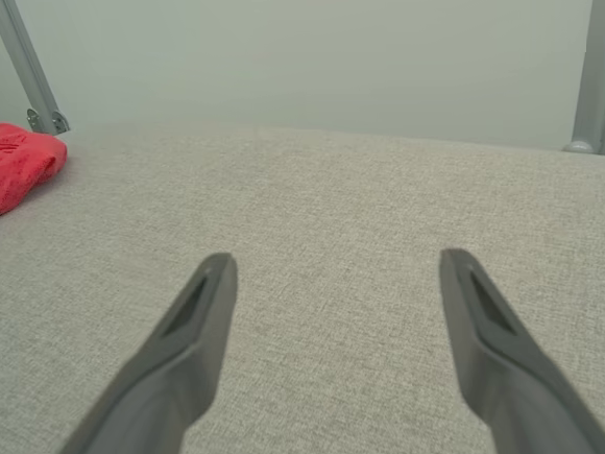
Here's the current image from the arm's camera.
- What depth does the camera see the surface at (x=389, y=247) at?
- roughly 29.6 cm
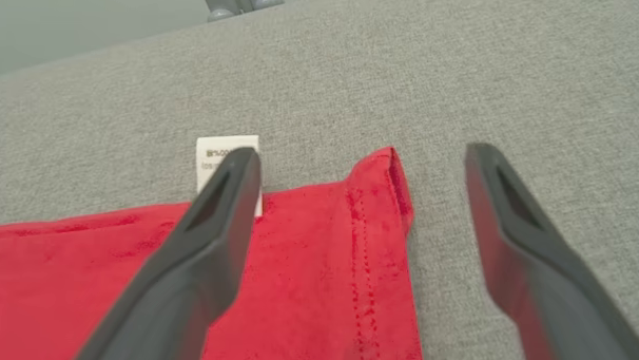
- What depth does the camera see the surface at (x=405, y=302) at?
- roughly 15.9 cm
